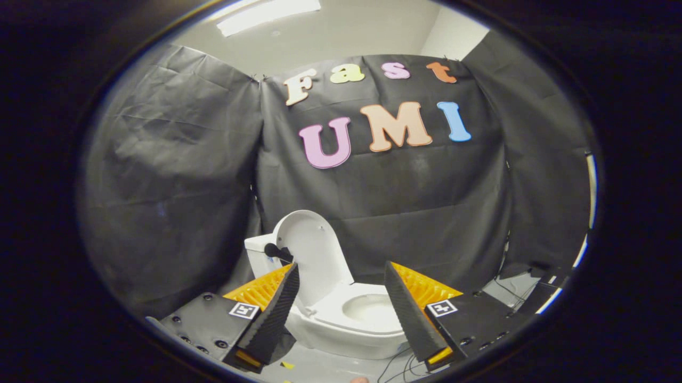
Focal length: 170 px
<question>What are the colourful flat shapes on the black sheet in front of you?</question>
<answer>Letters of the alphabet</answer>
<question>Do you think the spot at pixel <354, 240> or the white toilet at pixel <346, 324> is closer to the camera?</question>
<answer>The white toilet at pixel <346, 324> is nearer.</answer>
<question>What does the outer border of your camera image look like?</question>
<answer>Dark, nearly black</answer>
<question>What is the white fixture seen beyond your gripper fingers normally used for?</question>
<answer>It is used for disposing of human waste by flushing it away.</answer>
